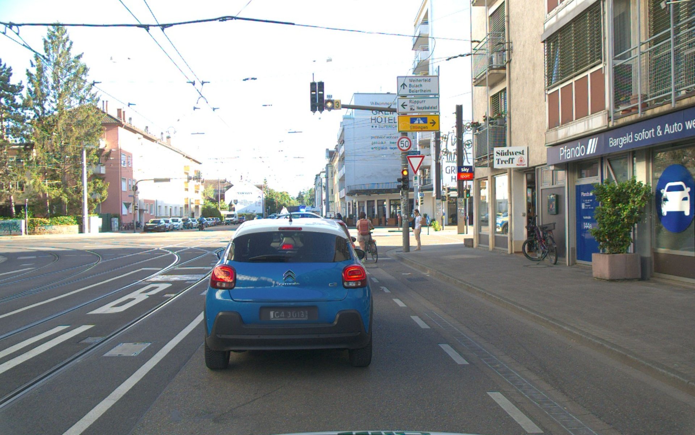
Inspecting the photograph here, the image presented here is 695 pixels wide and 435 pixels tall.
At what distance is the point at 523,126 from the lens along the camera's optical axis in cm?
1805

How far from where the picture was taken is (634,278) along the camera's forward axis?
11.4 m

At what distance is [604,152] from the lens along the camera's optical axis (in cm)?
1224

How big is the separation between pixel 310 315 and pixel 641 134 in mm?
8235

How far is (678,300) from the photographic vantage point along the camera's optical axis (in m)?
8.79

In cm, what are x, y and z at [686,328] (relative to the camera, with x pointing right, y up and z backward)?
(398, -131, -698)

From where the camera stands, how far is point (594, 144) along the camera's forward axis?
12.6 metres

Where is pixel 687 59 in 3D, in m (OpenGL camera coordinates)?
(5.41, 2.37, -9.45)

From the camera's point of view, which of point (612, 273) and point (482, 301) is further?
point (612, 273)

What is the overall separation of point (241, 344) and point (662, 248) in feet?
29.9

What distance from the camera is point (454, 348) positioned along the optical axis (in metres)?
6.94

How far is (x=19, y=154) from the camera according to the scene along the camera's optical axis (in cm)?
6705

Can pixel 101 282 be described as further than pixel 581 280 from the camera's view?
Yes

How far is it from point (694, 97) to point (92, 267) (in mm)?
16365

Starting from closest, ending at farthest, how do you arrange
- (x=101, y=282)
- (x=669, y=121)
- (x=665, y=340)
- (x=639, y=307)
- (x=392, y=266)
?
(x=665, y=340) < (x=639, y=307) < (x=669, y=121) < (x=101, y=282) < (x=392, y=266)

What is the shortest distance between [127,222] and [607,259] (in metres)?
67.9

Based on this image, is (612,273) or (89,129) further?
(89,129)

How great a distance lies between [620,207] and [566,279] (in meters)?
1.71

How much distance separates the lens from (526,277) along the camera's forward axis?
41.5 ft

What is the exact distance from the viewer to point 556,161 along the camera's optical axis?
14487 millimetres

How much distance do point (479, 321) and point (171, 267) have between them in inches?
458

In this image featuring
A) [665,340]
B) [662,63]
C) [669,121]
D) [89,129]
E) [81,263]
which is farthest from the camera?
[89,129]

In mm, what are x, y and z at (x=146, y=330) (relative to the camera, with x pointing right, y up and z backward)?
(-2826, -1518, -7983)
